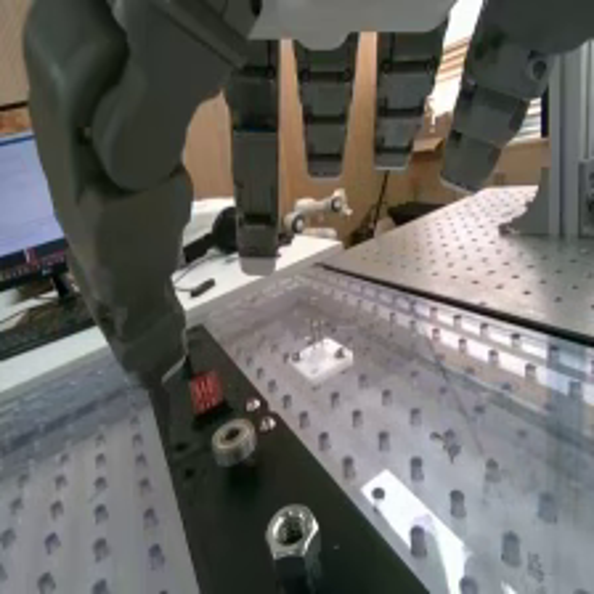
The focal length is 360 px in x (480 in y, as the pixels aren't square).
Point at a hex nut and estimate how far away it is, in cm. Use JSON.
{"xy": [293, 539], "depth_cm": 13.8}
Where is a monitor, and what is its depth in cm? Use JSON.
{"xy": [33, 245], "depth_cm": 89.5}
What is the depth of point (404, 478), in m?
0.18
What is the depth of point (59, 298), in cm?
101.4
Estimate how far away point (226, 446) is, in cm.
18.5
